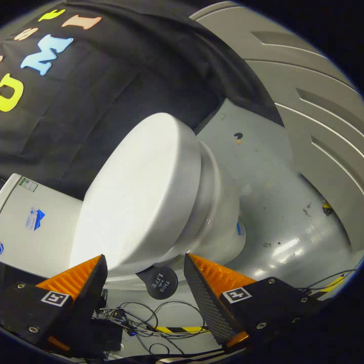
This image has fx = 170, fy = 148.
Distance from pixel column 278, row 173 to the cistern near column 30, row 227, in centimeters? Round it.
84 centimeters
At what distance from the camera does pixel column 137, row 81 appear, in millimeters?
818 millimeters
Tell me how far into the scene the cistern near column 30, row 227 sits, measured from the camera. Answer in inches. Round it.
12 inches
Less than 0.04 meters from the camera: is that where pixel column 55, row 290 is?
no
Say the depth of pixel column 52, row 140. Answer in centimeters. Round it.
84 centimeters
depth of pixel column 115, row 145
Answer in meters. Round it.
1.00 meters
